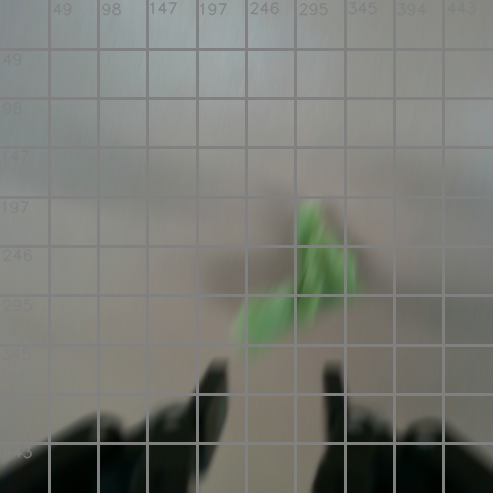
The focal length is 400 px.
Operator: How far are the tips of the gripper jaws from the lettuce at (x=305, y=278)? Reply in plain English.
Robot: Distance is 7.1 in.
